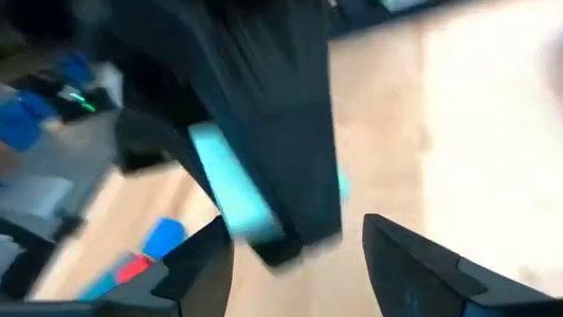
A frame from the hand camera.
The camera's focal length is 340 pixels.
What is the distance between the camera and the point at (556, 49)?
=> It's roughly 11.1 in from the lens.
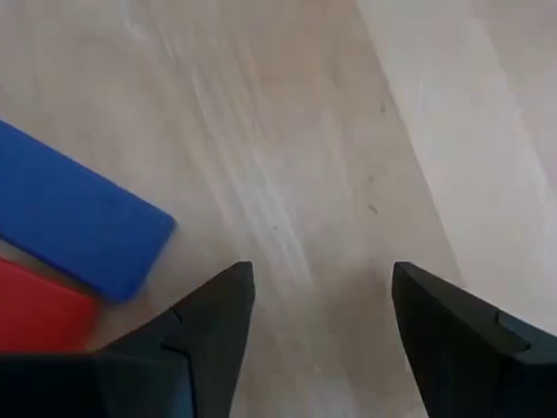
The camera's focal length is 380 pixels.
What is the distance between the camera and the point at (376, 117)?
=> It's roughly 5.0 in from the lens.
